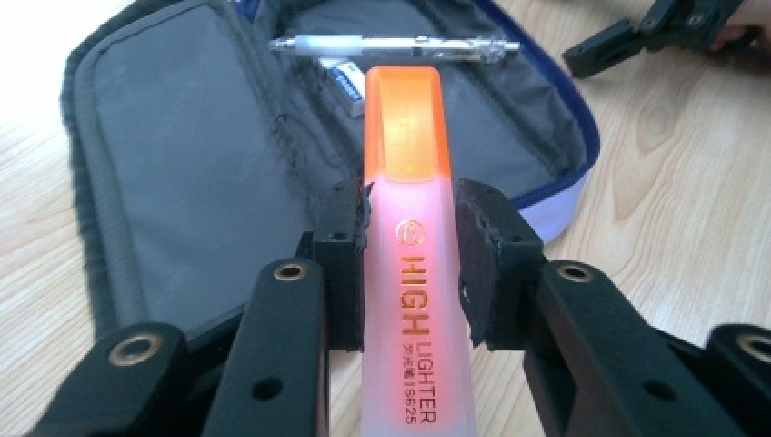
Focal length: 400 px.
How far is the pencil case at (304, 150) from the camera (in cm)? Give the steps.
Physical size ≈ 25.3 cm
Edge pixels: (75, 183), (588, 110)
Apparent size = √((588 - 75)² + (183 - 110)²) = 518 px
Distance = focal length × physical size / apparent size = 400 × 25.3 / 518 = 19.5 cm
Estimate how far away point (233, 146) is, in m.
0.18
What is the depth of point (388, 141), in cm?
10.6
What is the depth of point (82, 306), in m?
0.17
